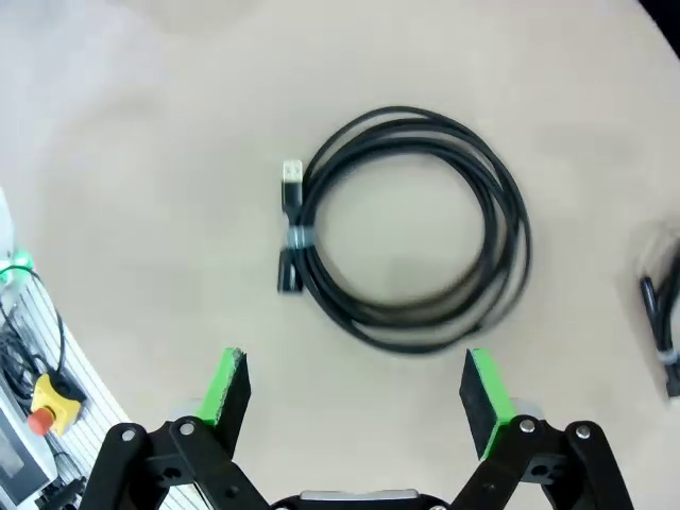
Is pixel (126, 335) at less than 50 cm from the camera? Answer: Yes
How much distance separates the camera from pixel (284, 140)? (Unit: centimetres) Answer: Approximately 25.5 cm.
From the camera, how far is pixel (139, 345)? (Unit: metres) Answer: Depth: 0.298 m.
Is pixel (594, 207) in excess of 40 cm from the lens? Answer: No
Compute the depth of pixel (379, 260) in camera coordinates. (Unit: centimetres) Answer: Somewhere near 25.7 cm.
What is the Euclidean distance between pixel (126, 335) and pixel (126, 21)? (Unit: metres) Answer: That's roughly 0.282 m.
